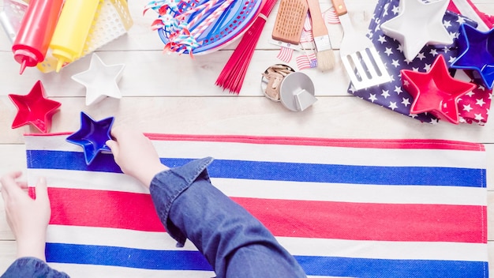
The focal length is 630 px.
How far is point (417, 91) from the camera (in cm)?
106.8
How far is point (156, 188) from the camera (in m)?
1.011
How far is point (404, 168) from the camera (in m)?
1.106
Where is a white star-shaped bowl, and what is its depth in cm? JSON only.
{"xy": [100, 80], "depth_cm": 112.0}
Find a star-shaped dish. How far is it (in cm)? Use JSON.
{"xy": [435, 91], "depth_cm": 109.0}
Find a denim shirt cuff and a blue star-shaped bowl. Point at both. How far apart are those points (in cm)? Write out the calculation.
Denim shirt cuff: at (175, 188), depth ≈ 99.8 cm
Blue star-shaped bowl: at (92, 136), depth ≈ 111.5 cm
Gap in the image plane ≈ 18.0 cm
Depth gap = 111.5 - 99.8 = 11.7 cm
Total distance = √(gap in the image plane² + depth gap²) = √(18.0² + 11.7²) = 21.5 cm
